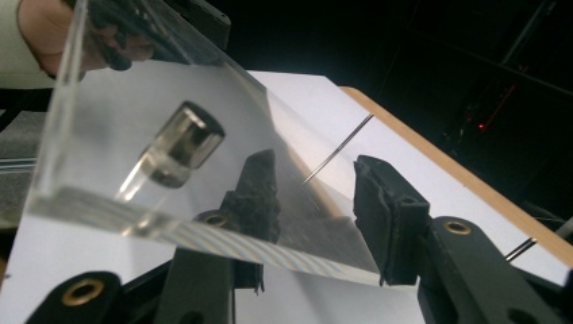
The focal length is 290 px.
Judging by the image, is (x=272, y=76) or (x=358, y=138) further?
(x=272, y=76)

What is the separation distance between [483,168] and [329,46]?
3.819ft

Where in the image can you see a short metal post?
[180, 145]

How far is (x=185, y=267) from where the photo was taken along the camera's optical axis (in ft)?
0.199

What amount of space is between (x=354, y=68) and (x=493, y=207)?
1.186 meters

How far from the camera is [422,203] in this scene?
77 mm

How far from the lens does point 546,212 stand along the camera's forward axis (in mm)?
1551

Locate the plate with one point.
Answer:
[203,238]

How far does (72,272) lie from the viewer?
0.195 meters

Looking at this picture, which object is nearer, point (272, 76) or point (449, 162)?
point (449, 162)

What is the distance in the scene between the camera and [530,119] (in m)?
1.548

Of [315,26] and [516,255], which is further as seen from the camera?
[315,26]

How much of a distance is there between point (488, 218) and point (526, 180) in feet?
4.822

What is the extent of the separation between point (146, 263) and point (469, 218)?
36.2 centimetres

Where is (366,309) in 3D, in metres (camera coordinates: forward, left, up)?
(0.227, -0.063, -0.115)

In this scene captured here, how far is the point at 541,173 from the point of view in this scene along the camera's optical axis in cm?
141.9

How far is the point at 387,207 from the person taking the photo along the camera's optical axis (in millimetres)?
81

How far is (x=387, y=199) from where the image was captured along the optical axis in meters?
0.082

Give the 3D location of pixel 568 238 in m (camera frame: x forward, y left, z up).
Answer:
(1.324, -1.278, -0.347)
